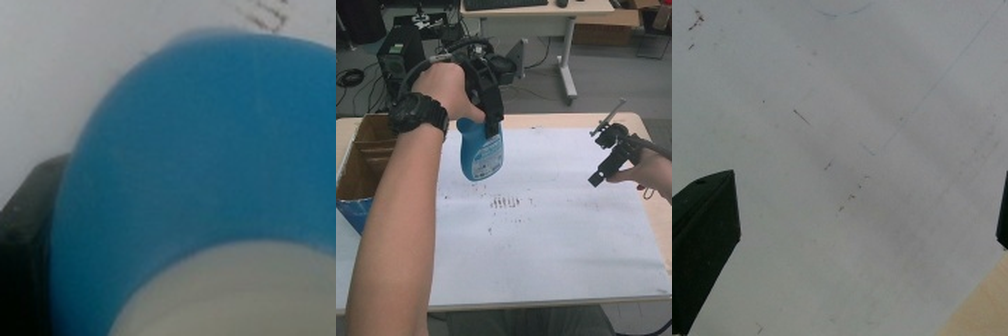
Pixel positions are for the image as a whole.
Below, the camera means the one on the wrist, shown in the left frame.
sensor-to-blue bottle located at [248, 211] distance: 7 centimeters
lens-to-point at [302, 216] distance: 7 centimeters
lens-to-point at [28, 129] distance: 37 centimeters
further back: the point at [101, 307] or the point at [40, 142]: the point at [40, 142]
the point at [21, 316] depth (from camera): 8 centimeters
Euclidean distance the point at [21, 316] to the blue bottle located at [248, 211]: 4 centimeters
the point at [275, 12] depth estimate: 33 centimeters
